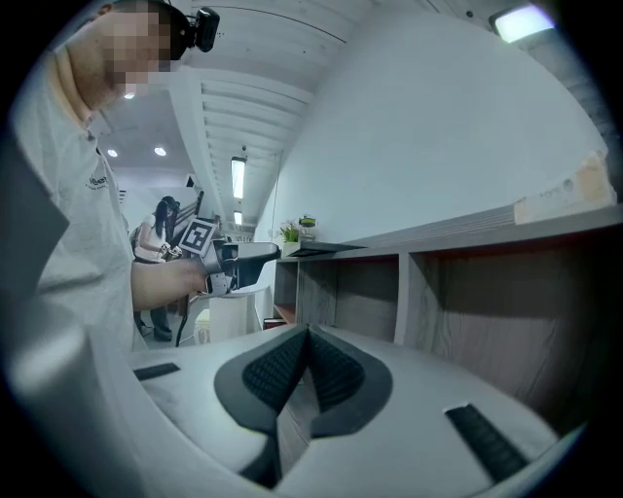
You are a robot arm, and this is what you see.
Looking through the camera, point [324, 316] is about 16.3 in away.
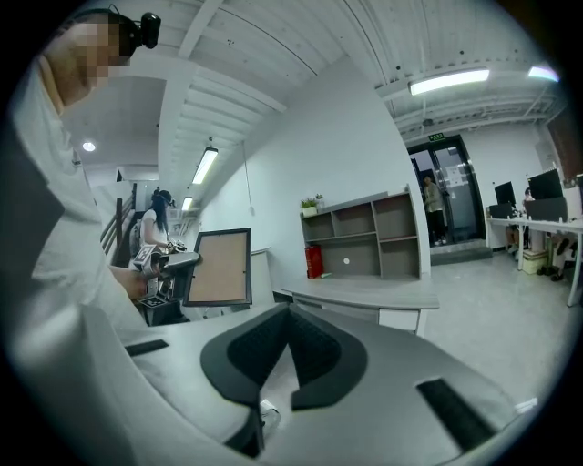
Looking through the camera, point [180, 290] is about 10.4 in away.
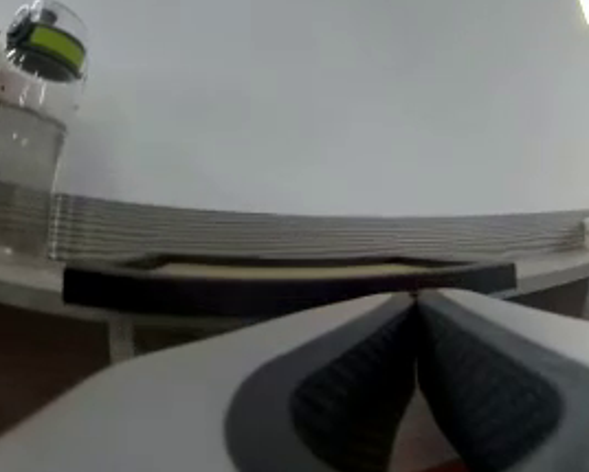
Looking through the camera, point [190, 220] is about 11.0 in away.
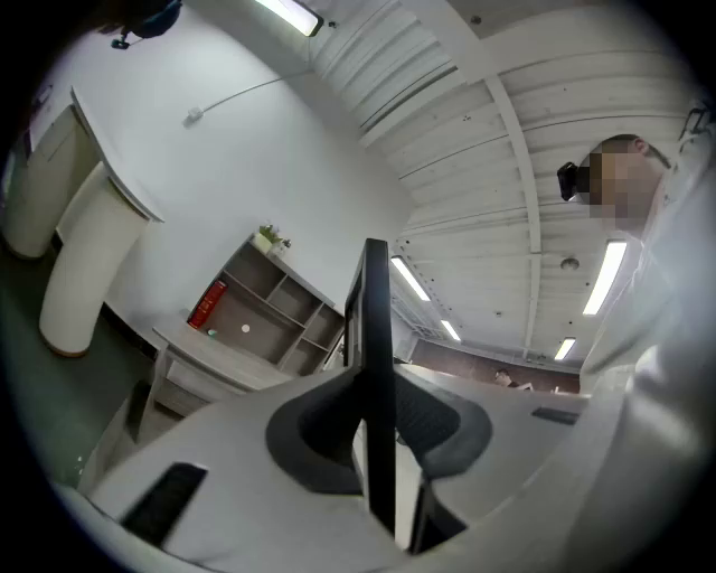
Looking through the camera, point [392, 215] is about 65.3 in away.
